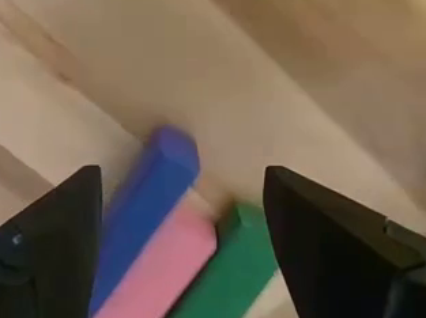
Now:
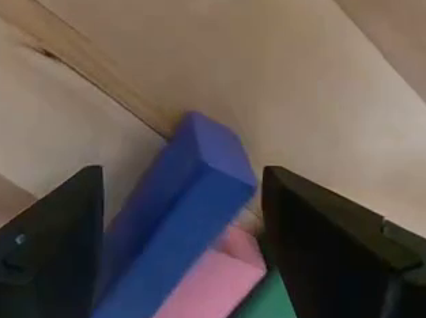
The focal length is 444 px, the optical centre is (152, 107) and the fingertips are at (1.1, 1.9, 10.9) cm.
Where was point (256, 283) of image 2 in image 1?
[210, 257]
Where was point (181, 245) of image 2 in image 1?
[146, 212]
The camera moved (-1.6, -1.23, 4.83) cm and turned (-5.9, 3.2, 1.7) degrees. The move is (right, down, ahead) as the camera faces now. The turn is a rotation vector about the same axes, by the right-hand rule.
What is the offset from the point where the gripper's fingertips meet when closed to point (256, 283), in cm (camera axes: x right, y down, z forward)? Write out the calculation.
Same point in image 1: (210, 257)
Lens distortion: small
Corrected for the turn = (210, 257) rotated by (5.9, -3.2, -1.7) degrees = (187, 206)
Shift in y = 206 - 283 = -77 px
Pixels from centre = 206 - 107 = 99 px
Depth = (focal length × move down - pixels from centre × move ahead) / shift = (444 × (-1.23) - 99 × 4.83) / (-77) = (-546.12 - 478.17) / (-77) = -1024.29 / (-77) = 13.3 cm
Right of the camera = (x - centre x) × depth / focal length = (256 - 152) × 13.3 / 444 = 3.1 cm
Down from the camera = (y - centre y) × depth / focal length = (283 - 107) × 13.3 / 444 = 5.3 cm
Offset = (right, down, depth) - fingertips = (3.1, 5.3, 13.3) - (1.1, 1.9, 10.9) = (2.0, 3.4, 2.4) cm
Is that point where the fingertips would close? no
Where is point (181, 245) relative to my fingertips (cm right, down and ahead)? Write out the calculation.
Same point in image 1: (146, 212)
Lens distortion: small
Corrected for the turn = (146, 212) rotated by (5.9, -3.2, -1.7) degrees = (124, 165)
Shift in y = 165 - 245 = -80 px
Pixels from centre = 165 - 107 = 58 px
Depth = (focal length × move down - pixels from centre × move ahead) / shift = (444 × (-1.23) - 58 × 4.83) / (-80) = (-546.12 - 280.14) / (-80) = -826.26 / (-80) = 10.3 cm
Right of the camera = (x - centre x) × depth / focal length = (181 - 152) × 10.3 / 444 = 0.7 cm
Down from the camera = (y - centre y) × depth / focal length = (245 - 107) × 10.3 / 444 = 3.2 cm
Offset = (right, down, depth) - fingertips = (0.7, 3.2, 10.3) - (1.1, 1.9, 10.9) = (-0.4, 1.3, -0.6) cm
Is that point where the fingertips would close? maybe
